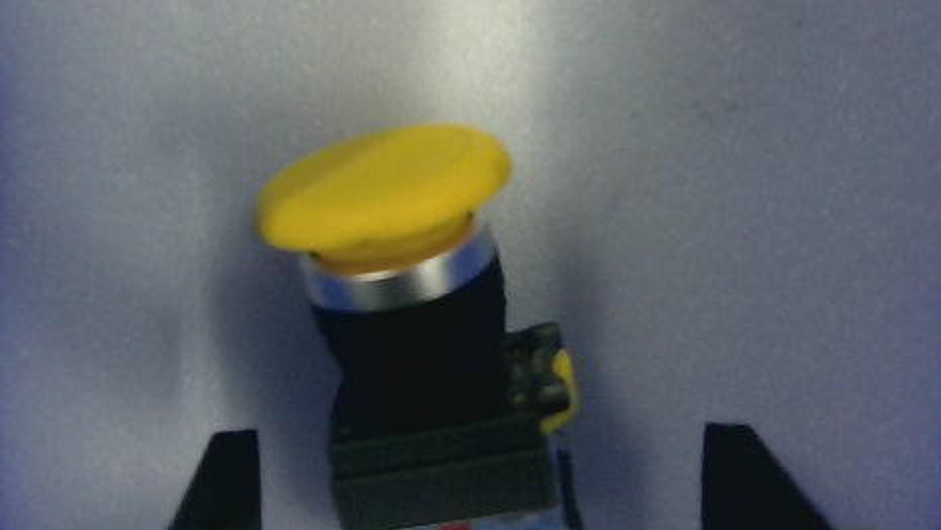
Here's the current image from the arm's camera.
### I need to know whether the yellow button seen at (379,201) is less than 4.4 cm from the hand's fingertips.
no

